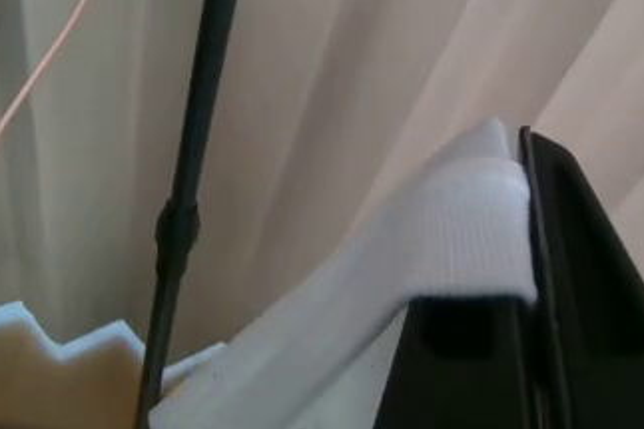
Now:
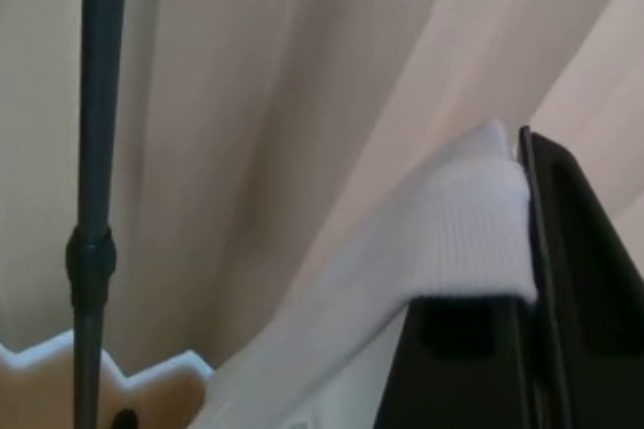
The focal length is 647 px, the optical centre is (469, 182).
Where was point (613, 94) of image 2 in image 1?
[620, 90]
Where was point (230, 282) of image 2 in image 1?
[263, 274]
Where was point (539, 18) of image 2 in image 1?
[554, 22]
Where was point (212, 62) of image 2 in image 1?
[261, 66]
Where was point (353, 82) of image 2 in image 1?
[387, 82]
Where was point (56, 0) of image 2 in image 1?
[125, 12]
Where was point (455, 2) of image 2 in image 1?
[480, 9]
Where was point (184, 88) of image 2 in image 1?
[236, 89]
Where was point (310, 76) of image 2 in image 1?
[347, 78]
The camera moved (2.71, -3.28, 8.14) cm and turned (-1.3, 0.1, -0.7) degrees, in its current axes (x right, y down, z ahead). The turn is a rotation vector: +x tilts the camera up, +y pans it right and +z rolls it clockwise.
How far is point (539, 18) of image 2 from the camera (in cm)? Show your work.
In image 1: (554, 22)
Lens distortion: small
With the camera's turn undone = (554, 22) rotated by (1.3, -0.1, 0.7) degrees = (555, 7)
Parallax in x = 555 - 539 = 16 px
Pixels from centre = 555 - 469 = 86 px
Depth = (focal length · move right - pixels from centre · move ahead) / parallax = (647 · 2.71 - 86 · 8.14) / 16 = (1753.37 - 700.04) / 16 = 1053.33 / 16 = 65.8 cm
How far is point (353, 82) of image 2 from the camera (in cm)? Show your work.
In image 1: (387, 82)
Lens distortion: small
With the camera's turn undone = (387, 82) rotated by (1.3, -0.1, 0.7) degrees = (387, 66)
Parallax in x = 387 - 353 = 34 px
Pixels from centre = 387 - 469 = -82 px
Depth = (focal length · move right - pixels from centre · move ahead) / parallax = (647 · 2.71 - (-82) · 8.14) / 34 = (1753.37 - (-667.48)) / 34 = 2420.85 / 34 = 71.2 cm
